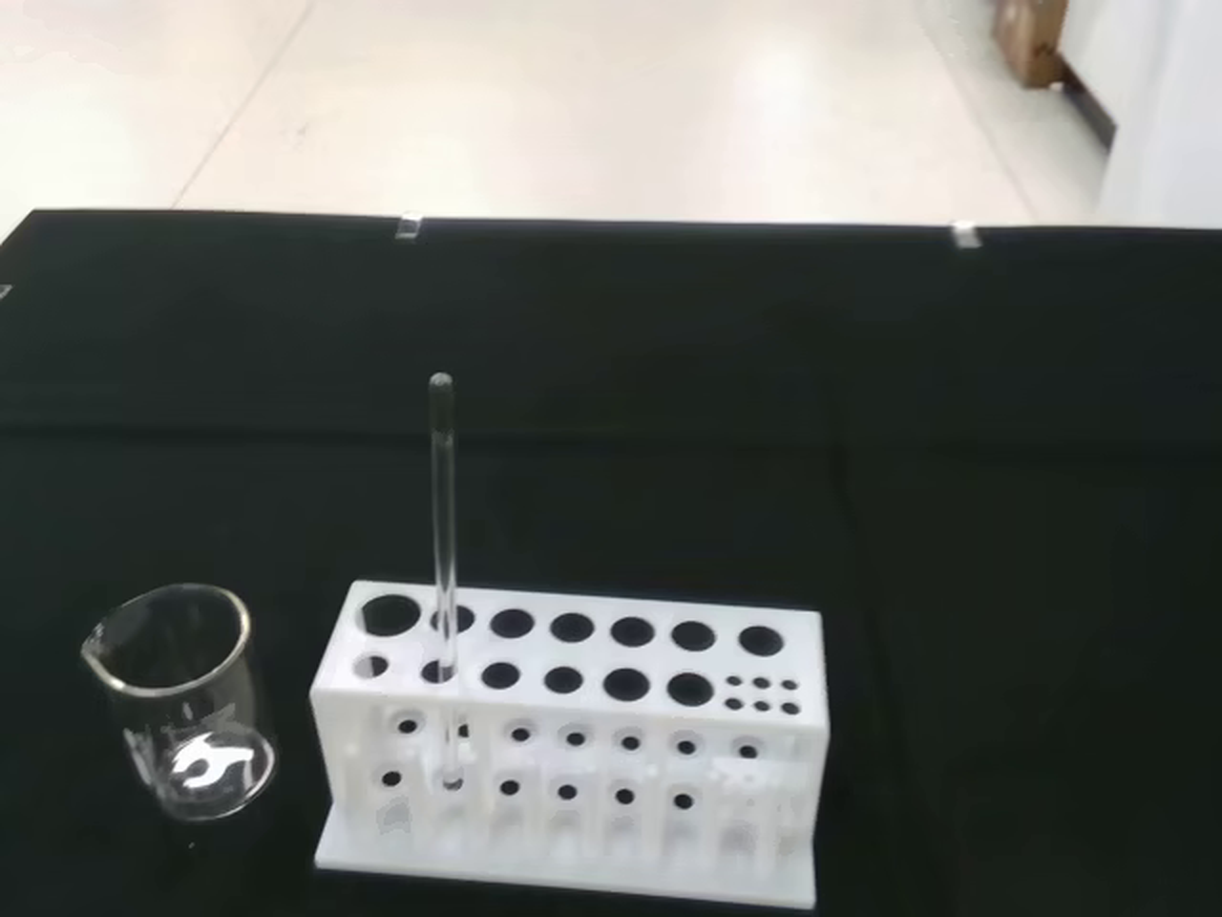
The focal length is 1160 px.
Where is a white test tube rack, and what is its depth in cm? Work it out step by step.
Position in the image: (573, 757)
Endpoints: (313, 718), (823, 761)
Size in pixels = √((823 − 313)² + (761 − 718)²) = 512 px
True size ≈ 22.9 cm
Distance from the camera = focal length × true size ÷ size in pixels = 1160 × 22.9 ÷ 512 = 51.9 cm
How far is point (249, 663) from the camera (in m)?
0.538
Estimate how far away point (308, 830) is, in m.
0.560
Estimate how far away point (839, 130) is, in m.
2.488
